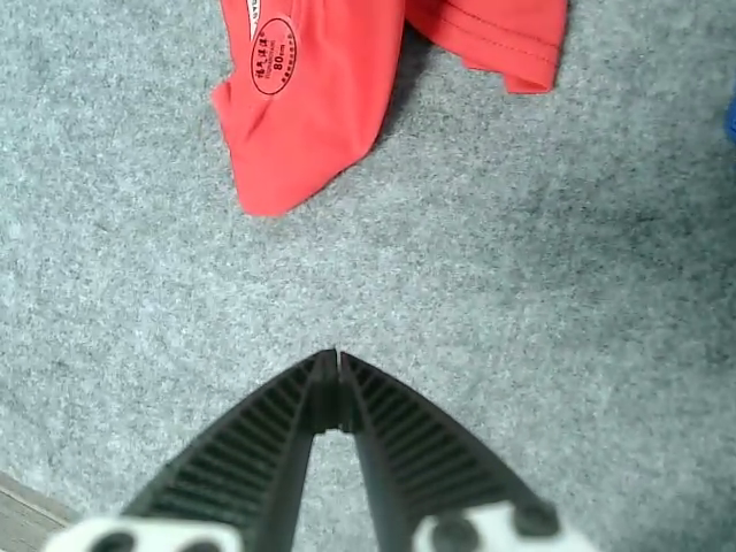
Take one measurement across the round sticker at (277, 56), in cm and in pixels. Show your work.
True size: about 2.1 cm
Edges: (252, 56), (296, 56)
Size in the image = 296 - 252 = 44 px
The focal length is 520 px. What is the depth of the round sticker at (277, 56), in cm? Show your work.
Distance = focal length * true size / size in the image = 520 * 2.1 / 44 = 24.8 cm
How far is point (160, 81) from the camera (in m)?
0.271
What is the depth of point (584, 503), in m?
0.228
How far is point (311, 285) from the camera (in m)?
0.256
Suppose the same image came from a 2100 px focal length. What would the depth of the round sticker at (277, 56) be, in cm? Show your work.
Distance = focal length * true size / size in the image = 2100 * 2.1 / 44 = 100.2 cm
